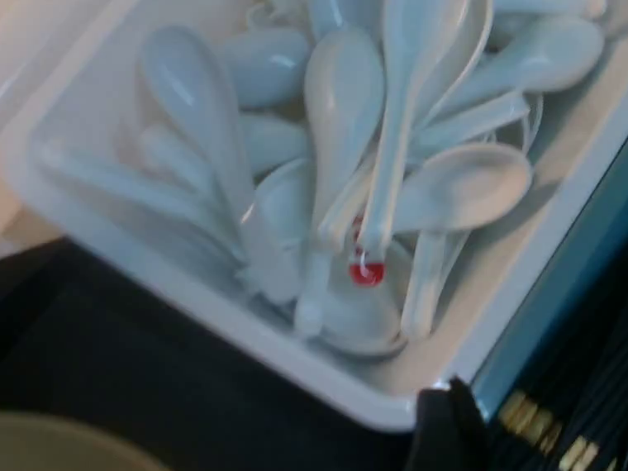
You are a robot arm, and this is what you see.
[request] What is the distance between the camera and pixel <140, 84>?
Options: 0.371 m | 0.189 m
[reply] 0.371 m
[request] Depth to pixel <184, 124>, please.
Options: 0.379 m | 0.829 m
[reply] 0.379 m
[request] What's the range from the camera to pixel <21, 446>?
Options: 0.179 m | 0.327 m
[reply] 0.327 m
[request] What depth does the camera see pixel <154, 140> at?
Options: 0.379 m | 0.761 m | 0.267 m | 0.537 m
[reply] 0.379 m
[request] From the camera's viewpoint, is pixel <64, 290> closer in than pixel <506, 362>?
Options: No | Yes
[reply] No
